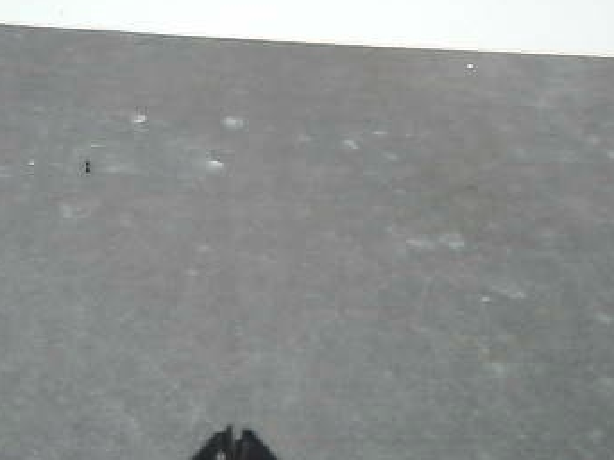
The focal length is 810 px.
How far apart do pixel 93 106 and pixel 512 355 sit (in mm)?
335

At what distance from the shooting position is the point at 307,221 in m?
0.447

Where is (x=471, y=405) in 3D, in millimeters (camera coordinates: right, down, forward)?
(66, 70, 329)

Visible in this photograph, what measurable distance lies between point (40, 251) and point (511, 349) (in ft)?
0.737

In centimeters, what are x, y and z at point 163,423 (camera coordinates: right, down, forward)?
(-5.3, 7.2, 29.5)

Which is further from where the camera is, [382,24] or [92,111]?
[382,24]

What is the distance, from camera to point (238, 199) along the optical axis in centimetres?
46.2

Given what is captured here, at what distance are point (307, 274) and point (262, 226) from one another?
50 millimetres

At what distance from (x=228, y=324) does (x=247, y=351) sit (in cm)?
2.0

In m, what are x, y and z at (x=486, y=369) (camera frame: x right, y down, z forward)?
(0.076, 0.060, 0.350)

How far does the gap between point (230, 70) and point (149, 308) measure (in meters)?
0.339

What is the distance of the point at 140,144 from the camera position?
1.675 feet

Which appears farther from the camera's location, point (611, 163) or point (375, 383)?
point (611, 163)

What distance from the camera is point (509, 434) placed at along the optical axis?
1.037ft

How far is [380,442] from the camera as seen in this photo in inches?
11.90

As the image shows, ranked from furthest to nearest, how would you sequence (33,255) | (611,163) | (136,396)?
(611,163), (33,255), (136,396)

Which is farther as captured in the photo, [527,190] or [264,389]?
[527,190]

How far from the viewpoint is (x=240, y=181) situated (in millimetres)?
481

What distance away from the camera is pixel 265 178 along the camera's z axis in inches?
19.28

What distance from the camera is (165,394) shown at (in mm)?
309

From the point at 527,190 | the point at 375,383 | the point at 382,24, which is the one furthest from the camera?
the point at 382,24

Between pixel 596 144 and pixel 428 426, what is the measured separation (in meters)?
0.352

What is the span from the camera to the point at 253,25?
2.403ft
